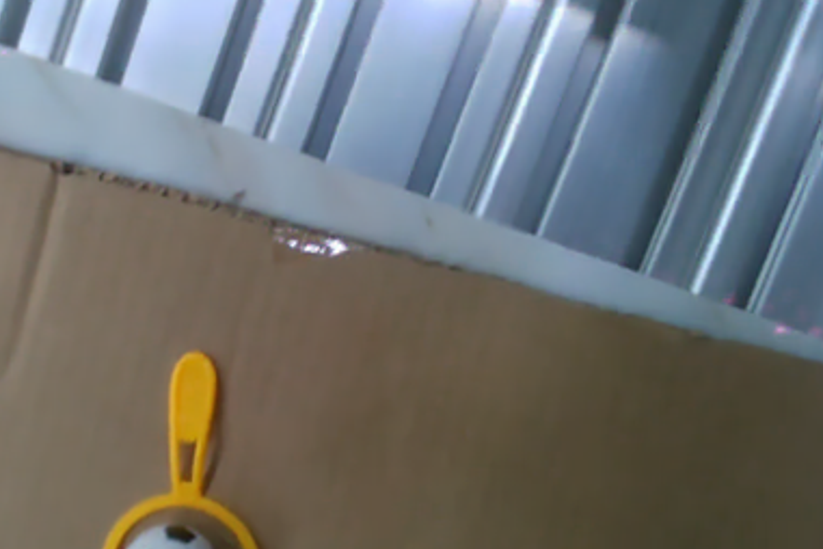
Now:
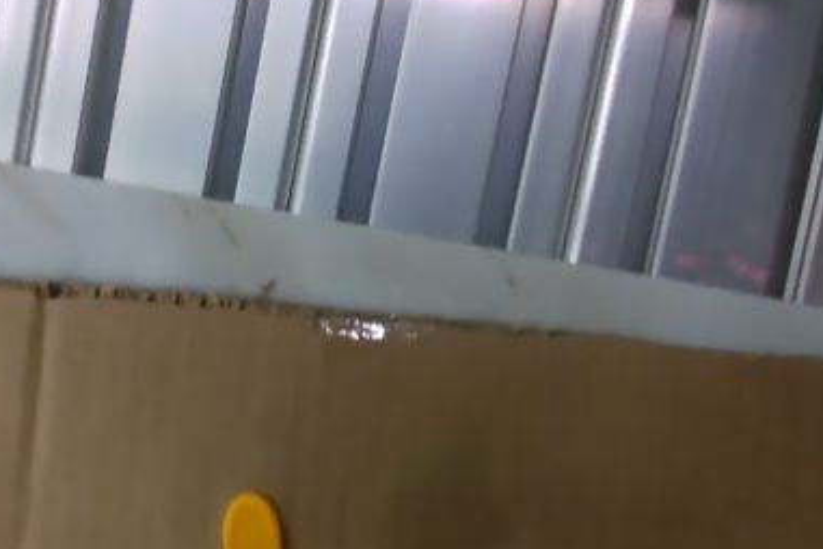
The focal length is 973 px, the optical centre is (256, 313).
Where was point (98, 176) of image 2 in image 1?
[116, 82]
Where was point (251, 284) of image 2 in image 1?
[225, 190]
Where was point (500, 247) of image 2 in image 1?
[424, 195]
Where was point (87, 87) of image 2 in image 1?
[119, 9]
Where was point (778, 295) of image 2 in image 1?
[633, 268]
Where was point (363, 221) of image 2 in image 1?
[322, 157]
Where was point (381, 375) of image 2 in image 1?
[317, 281]
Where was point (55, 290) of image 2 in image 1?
[68, 168]
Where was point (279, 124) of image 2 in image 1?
[269, 66]
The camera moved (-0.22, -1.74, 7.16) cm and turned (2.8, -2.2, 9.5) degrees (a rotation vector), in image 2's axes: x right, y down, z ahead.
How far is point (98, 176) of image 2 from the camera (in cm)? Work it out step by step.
In image 1: (116, 82)
Lens distortion: small
Without the rotation = (116, 82) rotated by (-2.8, 2.2, -9.5) degrees = (123, 155)
Shift in x = 123 − 98 = 25 px
Pixels from centre = 123 − 256 = -133 px
Depth = (focal length × move right − pixels from centre × move ahead) ÷ shift = (973 × (-0.22) − (-133) × 7.16) ÷ 25 = (-214.06 − (-952.28)) ÷ 25 = 738.22 ÷ 25 = 29.5 cm
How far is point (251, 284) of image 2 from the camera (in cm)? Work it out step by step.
In image 1: (225, 190)
Lens distortion: small
Without the rotation = (225, 190) rotated by (-2.8, 2.2, -9.5) degrees = (246, 242)
Shift in y = 242 − 284 = -42 px
Pixels from centre = 242 − 313 = -71 px
Depth = (focal length × move down − pixels from centre × move ahead) ÷ shift = (973 × (-1.74) − (-71) × 7.16) ÷ (-42) = (-1693.02 − (-508.36)) ÷ (-42) = -1184.66 ÷ (-42) = 28.2 cm
